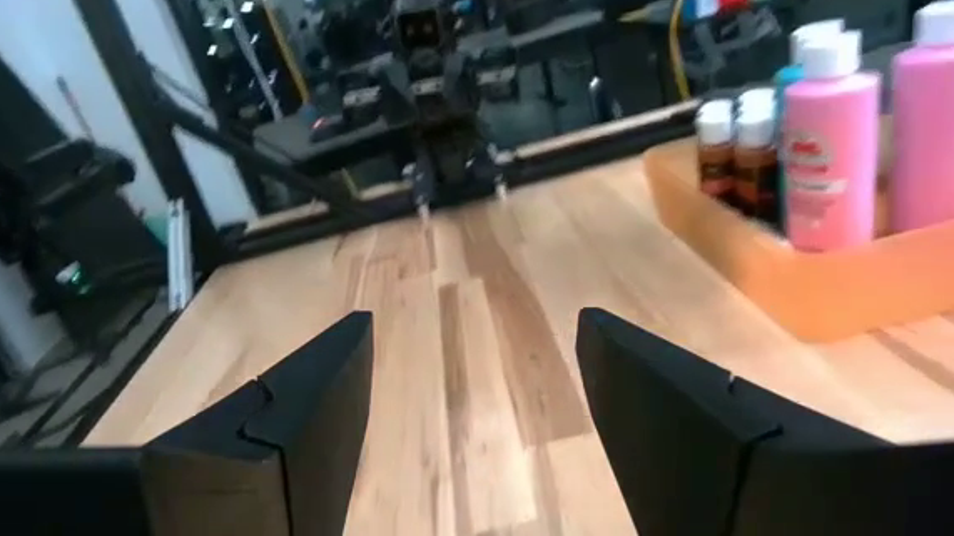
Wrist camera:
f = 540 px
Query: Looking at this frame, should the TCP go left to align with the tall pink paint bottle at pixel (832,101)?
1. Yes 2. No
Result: 2. No
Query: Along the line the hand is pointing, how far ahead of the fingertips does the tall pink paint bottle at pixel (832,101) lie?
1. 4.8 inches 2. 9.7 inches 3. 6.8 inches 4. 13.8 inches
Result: 2. 9.7 inches
